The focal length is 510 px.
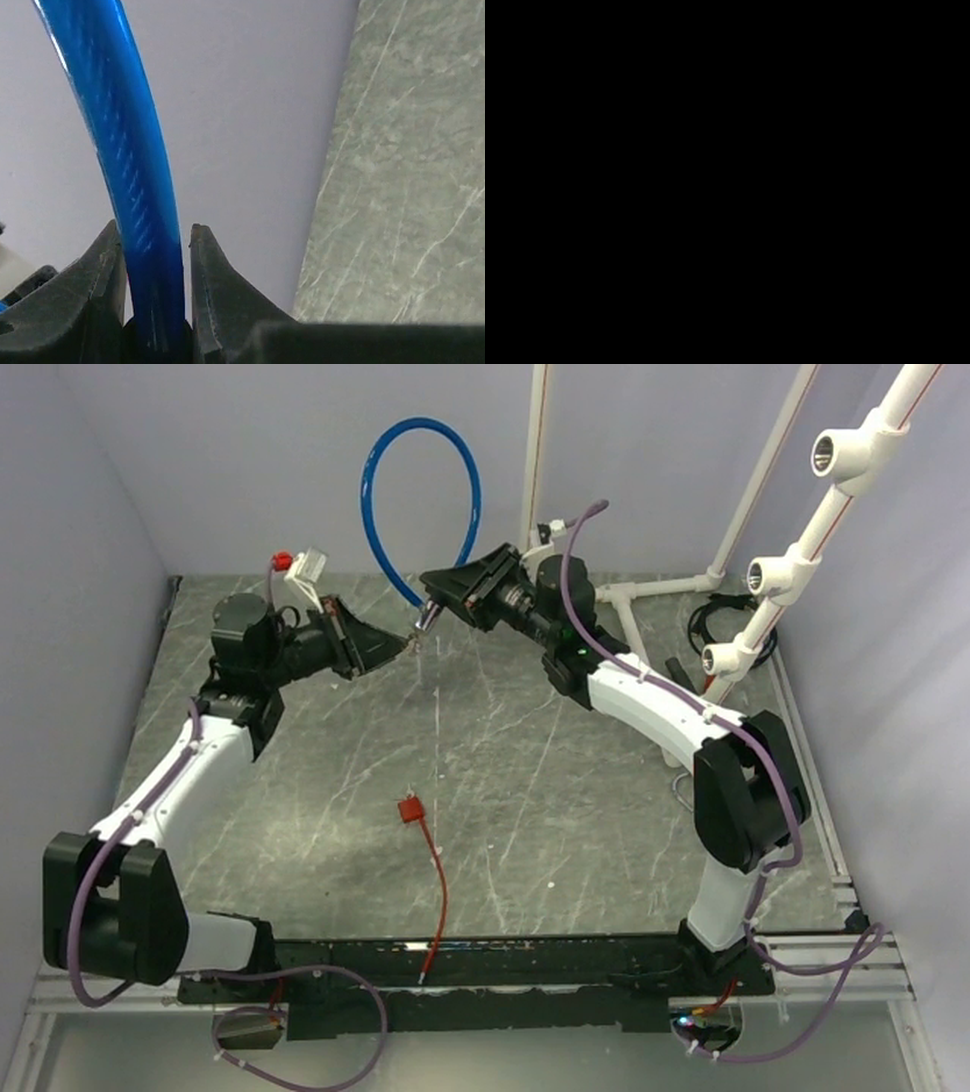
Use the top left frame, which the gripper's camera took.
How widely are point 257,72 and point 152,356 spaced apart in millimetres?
612

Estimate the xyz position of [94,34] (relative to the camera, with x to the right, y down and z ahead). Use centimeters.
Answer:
(-2.7, -2.7, 8.8)

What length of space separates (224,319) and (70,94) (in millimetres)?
602

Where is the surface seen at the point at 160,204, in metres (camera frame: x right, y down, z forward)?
(-0.017, 0.005, 0.104)

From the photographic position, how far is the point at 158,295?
0.360ft

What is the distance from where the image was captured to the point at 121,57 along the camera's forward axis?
9.1 centimetres

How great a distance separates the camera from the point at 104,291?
0.089 m

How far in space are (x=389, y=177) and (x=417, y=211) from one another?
6.4 centimetres

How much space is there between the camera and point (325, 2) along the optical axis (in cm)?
71.0

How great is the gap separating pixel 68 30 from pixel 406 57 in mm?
547

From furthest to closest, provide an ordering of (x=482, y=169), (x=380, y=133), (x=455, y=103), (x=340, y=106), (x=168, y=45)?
1. (x=340, y=106)
2. (x=168, y=45)
3. (x=380, y=133)
4. (x=455, y=103)
5. (x=482, y=169)

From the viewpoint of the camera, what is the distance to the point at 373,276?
1.897 ft

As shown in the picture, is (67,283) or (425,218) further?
(425,218)

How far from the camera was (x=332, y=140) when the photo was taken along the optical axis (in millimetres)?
712

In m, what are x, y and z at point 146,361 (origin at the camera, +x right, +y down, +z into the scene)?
(-0.023, 0.042, 0.116)

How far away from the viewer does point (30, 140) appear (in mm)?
615

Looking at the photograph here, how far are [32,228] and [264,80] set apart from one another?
37.0 cm

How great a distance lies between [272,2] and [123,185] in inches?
25.07

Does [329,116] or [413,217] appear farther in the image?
[329,116]

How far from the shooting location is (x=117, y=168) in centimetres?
9.9

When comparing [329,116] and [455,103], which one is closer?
[455,103]

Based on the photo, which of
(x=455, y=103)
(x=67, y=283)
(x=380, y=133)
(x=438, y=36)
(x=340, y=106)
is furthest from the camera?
(x=340, y=106)

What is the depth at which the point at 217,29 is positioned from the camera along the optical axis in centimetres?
66.8
